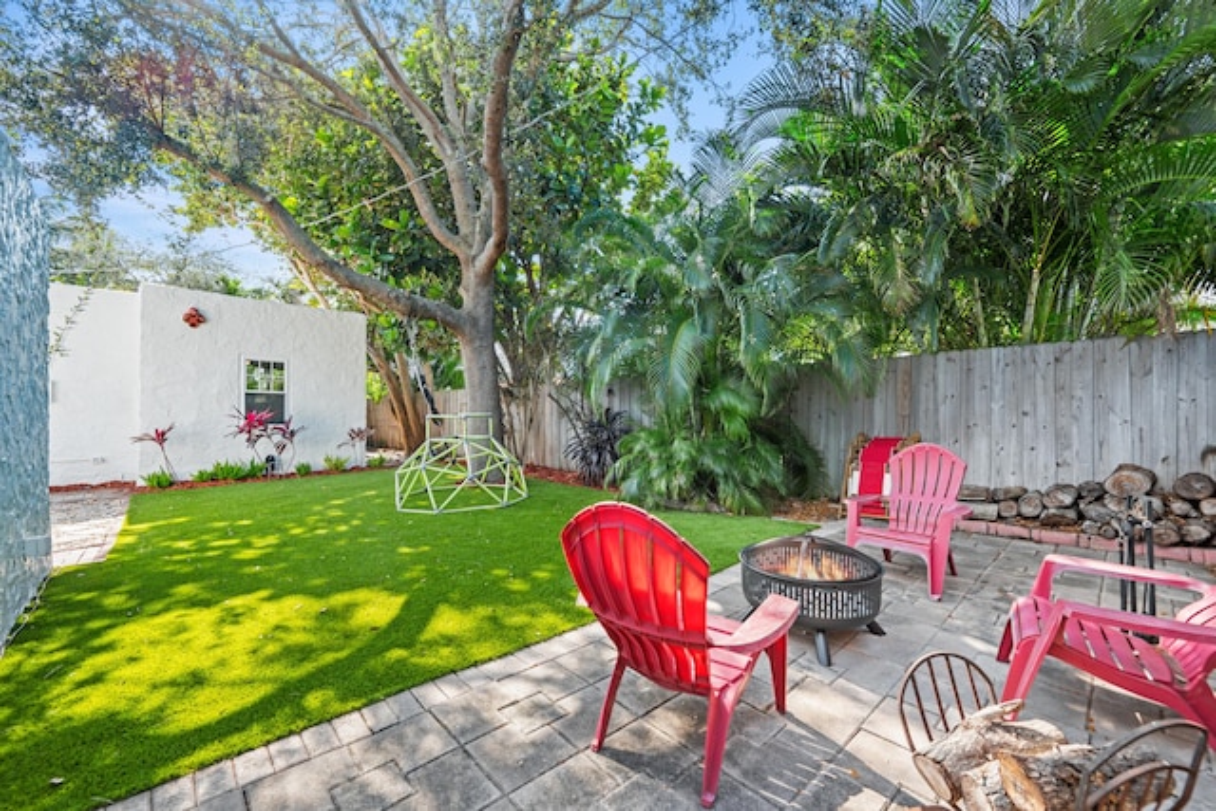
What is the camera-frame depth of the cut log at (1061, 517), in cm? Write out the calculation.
Edge pixels: (1039, 518), (1079, 518)
Real span across the view: about 37.6 cm
Span in the image = 1079 - 1039 = 40 px
Focal length: about 530 px
Distance = focal length * real span / span in the image = 530 * 37.6 / 40 = 498.2 cm
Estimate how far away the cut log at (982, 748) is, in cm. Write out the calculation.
Edge pixels: (931, 790), (1050, 723)
Real span across the view: about 33.2 cm
Span in the image = sqrt((1050 - 931)^2 + (790 - 723)^2) = 137 px
Distance = focal length * real span / span in the image = 530 * 33.2 / 137 = 128.4 cm
